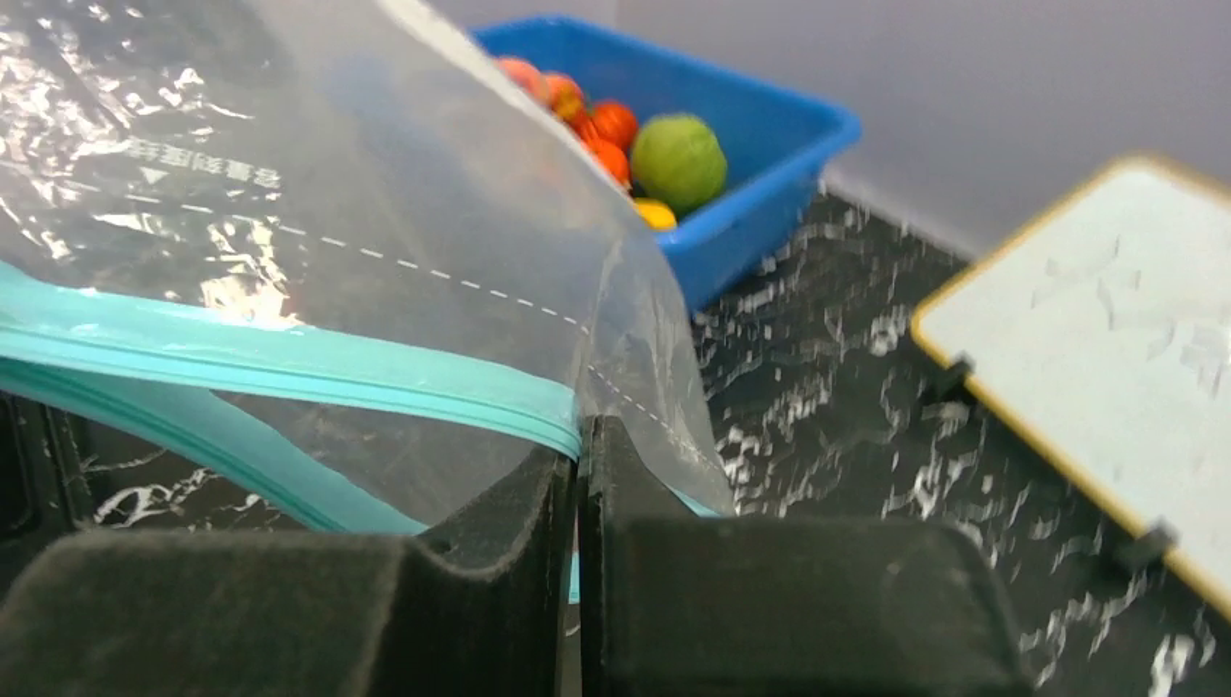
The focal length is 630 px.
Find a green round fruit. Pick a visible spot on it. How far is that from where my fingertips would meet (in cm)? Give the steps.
Where the fingertips would meet: at (581, 427), depth ≈ 14.9 cm
Green round fruit: at (677, 160), depth ≈ 56.0 cm
Forward = object depth - fingertip depth = 56.0 - 14.9 = 41.1 cm
Right of the fingertips ≈ 6.2 cm
Down from the fingertips ≈ -19.0 cm
Straight-line distance = √(forward² + right² + down²) = √(41.1² + 6.2² + (-19.0)²) = 45.7 cm
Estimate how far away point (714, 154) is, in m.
0.574
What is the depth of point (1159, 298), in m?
0.413
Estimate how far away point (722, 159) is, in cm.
58.4
